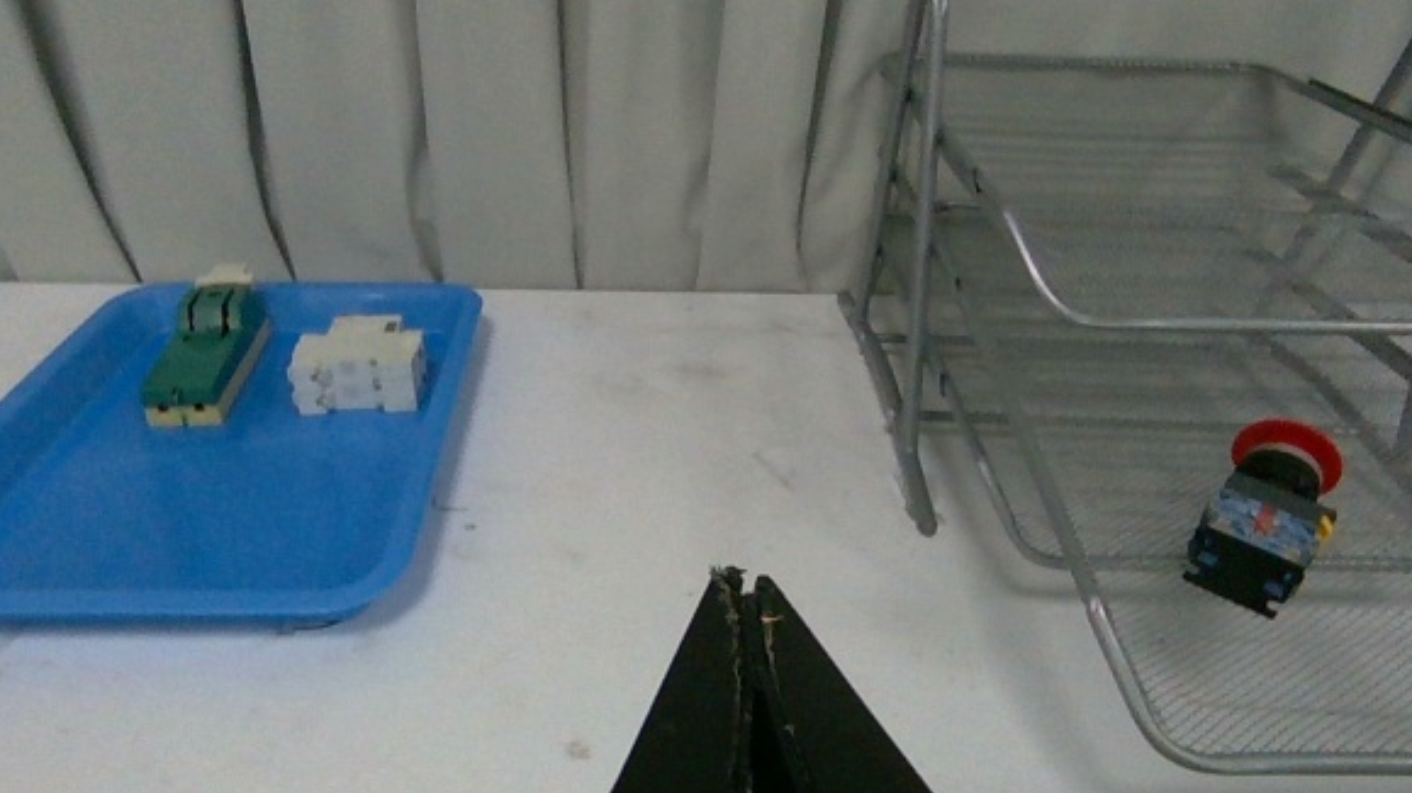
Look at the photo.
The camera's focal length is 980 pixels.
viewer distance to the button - 13 in
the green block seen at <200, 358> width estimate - 2 in
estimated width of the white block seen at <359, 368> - 3 in
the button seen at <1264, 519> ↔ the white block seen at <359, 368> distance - 19 in
